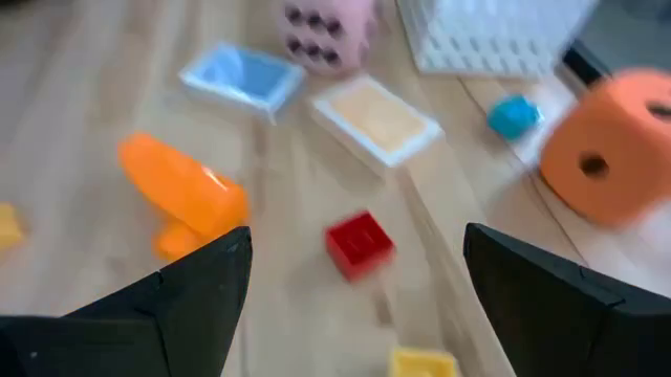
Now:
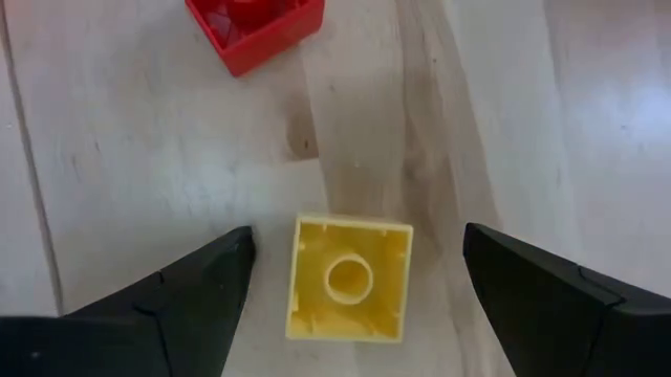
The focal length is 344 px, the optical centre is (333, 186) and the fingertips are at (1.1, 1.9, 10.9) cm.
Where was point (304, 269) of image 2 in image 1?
out of view
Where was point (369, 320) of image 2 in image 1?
out of view
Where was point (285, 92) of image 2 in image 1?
[373, 292]
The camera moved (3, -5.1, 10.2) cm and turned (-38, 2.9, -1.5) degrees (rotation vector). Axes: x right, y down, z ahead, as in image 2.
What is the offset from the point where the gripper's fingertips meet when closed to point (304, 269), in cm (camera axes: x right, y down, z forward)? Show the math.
Match in image 1: out of view, so can't triangulate
Depth by eye ≈ 9.8 cm
Right of the camera = (x − centre x) × depth ÷ focal length = (304 − 333) × 9.8 ÷ 344 = -0.8 cm
Down from the camera = (y − centre y) × depth ÷ focal length = (269 − 186) × 9.8 ÷ 344 = 2.4 cm
Offset = (right, down, depth) − fingertips = (-0.8, 2.4, 9.8) − (1.1, 1.9, 10.9) = (-1.9, 0.5, -1.1) cm
Between the fingers? yes
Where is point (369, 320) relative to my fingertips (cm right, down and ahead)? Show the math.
Match in image 1: out of view, so can't triangulate
Depth by eye ≈ 9.7 cm
Right of the camera = (x − centre x) × depth ÷ focal length = (369 − 333) × 9.7 ÷ 344 = 1.0 cm
Down from the camera = (y − centre y) × depth ÷ focal length = (320 − 186) × 9.7 ÷ 344 = 3.8 cm
Offset = (right, down, depth) − fingertips = (1.0, 3.8, 9.7) − (1.1, 1.9, 10.9) = (-0.1, 1.9, -1.2) cm
Between the fingers? maybe
